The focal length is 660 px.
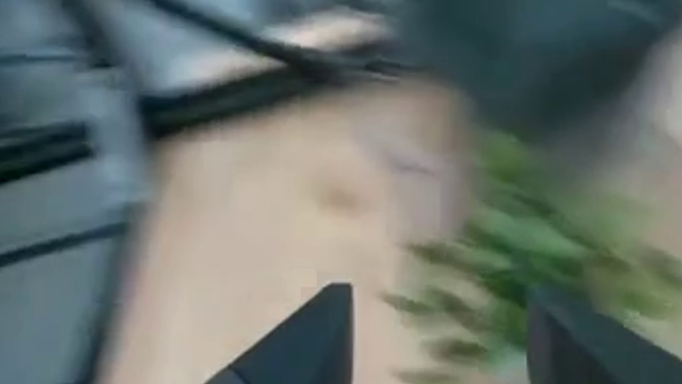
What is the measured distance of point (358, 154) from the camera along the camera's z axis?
2.213ft

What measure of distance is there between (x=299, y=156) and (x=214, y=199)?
0.10 metres

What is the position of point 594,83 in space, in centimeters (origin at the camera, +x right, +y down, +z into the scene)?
(18.7, -7.9, 47.6)

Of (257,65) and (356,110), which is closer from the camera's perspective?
(356,110)

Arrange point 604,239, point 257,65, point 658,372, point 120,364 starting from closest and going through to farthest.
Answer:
1. point 658,372
2. point 604,239
3. point 120,364
4. point 257,65

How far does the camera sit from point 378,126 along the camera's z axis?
2.294 ft

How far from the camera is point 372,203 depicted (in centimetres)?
61.6

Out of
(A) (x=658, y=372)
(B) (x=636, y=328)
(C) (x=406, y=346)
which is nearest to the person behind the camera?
(A) (x=658, y=372)

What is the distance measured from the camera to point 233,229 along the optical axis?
650 mm

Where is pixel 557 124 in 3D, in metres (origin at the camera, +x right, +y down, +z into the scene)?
(0.170, -0.053, 0.506)

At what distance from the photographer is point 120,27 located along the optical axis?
756 mm

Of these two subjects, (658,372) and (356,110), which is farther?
(356,110)

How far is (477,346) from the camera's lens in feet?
1.15

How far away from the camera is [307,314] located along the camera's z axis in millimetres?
93

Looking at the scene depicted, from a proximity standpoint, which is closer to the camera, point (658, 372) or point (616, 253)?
point (658, 372)

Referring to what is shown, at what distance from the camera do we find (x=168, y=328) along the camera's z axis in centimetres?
57.6

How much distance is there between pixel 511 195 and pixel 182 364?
0.32 metres

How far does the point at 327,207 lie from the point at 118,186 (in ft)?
0.86

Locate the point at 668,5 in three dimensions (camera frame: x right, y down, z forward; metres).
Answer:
(0.222, -0.126, 0.434)

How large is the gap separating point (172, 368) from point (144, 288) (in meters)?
0.11

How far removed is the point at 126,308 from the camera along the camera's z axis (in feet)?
2.01

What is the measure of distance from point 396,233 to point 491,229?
0.24m

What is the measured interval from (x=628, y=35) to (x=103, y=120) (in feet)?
1.83
